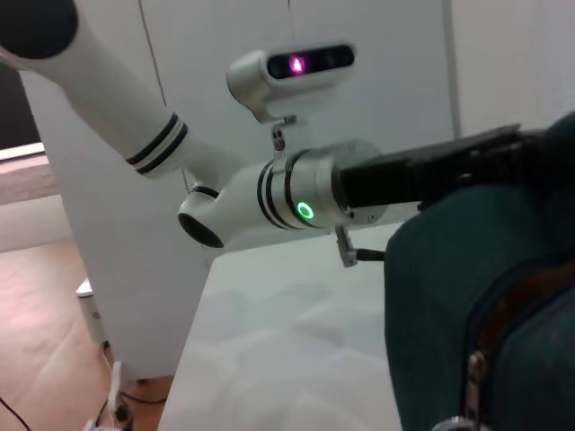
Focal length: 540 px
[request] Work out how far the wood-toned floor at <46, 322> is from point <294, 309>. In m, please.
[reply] 2.05
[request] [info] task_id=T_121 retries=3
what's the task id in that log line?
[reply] T_121
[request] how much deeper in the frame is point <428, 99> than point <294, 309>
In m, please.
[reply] 0.78
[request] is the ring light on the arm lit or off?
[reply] it's lit up green.
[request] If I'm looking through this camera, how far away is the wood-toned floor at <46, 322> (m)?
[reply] 2.30
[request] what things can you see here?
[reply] robot arm, camera, dark green bag, white table, cabinet, floor, cables
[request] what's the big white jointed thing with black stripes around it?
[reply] a robot arm
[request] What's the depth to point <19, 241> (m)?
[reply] 3.16
